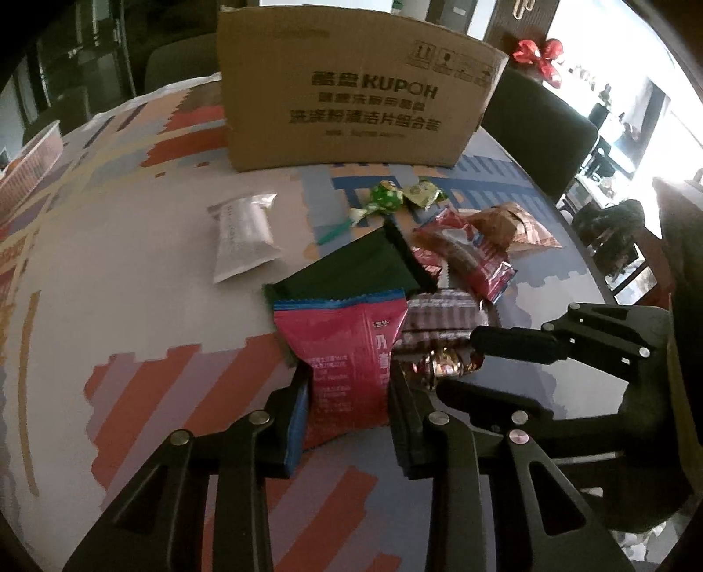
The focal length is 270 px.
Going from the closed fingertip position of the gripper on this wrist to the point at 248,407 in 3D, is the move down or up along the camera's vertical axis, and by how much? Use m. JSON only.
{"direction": "down", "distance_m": 0.022}

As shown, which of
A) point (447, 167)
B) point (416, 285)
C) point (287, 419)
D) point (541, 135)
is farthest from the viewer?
point (541, 135)

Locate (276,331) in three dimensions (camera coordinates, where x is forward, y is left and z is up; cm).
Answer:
(15.0, 4.1, -1.9)

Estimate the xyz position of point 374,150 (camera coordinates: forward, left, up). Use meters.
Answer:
(0.221, -0.024, 0.137)

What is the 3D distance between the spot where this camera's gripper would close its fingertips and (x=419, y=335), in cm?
4.9

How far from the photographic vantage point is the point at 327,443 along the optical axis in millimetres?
125

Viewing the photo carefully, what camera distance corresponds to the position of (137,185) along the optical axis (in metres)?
0.196

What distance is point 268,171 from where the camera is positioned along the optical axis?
0.215m

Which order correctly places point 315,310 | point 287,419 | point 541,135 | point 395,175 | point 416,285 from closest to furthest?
point 287,419
point 315,310
point 416,285
point 395,175
point 541,135

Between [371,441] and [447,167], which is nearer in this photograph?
[371,441]

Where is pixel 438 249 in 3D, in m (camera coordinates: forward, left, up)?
(0.182, -0.064, 0.035)

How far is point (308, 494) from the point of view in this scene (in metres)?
0.111

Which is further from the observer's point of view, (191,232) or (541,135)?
(541,135)

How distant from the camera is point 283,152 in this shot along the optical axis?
0.203 meters

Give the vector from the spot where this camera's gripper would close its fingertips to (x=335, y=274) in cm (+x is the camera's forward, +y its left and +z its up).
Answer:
(2.1, 0.7, 4.9)

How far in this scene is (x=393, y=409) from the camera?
0.293ft

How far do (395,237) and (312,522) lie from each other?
164 mm

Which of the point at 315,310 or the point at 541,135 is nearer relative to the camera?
the point at 315,310

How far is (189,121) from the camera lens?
0.263 meters

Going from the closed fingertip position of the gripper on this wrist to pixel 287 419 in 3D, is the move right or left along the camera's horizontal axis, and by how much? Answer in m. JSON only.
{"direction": "left", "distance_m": 0.019}

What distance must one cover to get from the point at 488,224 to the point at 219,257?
0.646ft

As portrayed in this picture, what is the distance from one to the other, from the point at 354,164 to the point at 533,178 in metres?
0.582

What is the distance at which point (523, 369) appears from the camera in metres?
0.158

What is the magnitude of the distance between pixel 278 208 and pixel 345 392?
15.2cm

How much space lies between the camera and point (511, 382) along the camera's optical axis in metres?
0.152

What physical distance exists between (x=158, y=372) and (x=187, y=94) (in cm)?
50.0

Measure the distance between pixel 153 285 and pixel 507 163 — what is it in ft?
1.409
